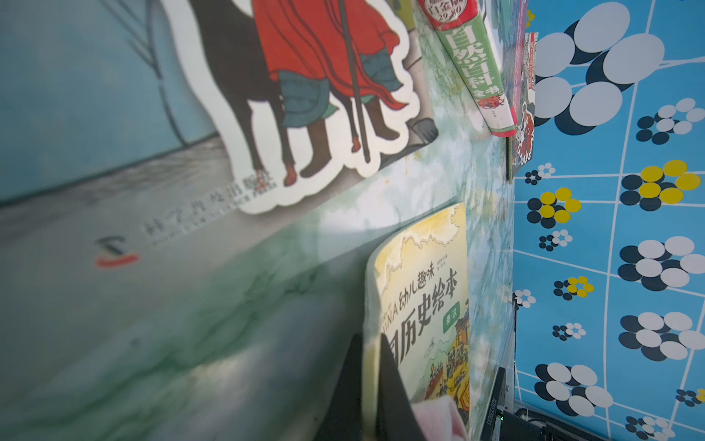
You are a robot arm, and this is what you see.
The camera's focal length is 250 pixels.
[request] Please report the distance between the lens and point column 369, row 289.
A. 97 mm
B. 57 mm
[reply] A
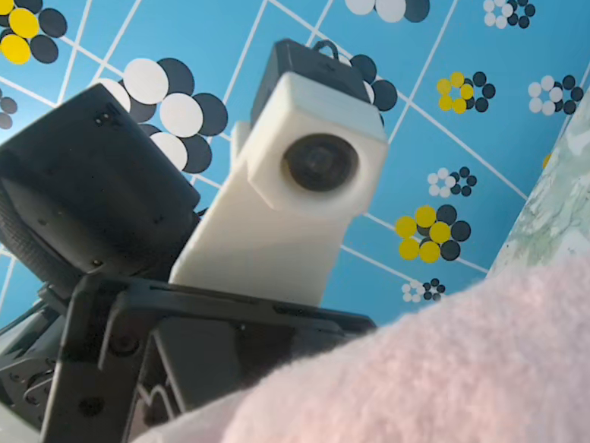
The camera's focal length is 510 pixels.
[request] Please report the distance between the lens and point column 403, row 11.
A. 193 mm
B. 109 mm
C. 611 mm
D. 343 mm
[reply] C
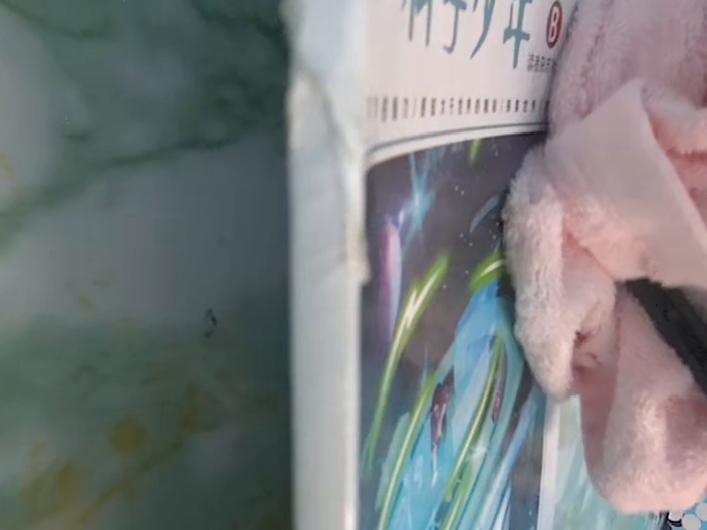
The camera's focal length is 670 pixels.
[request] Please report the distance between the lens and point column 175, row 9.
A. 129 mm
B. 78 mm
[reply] B
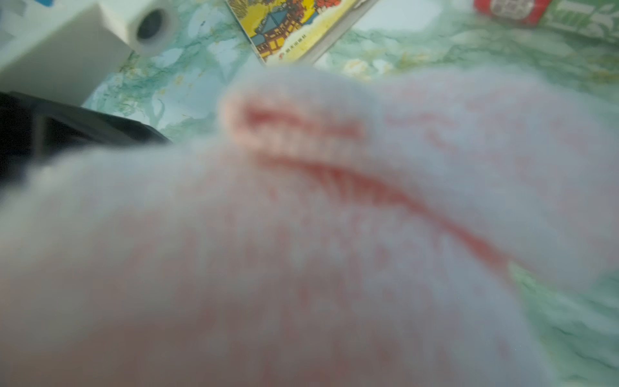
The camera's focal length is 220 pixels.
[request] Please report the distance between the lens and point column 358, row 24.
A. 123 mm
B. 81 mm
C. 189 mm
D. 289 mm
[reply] C
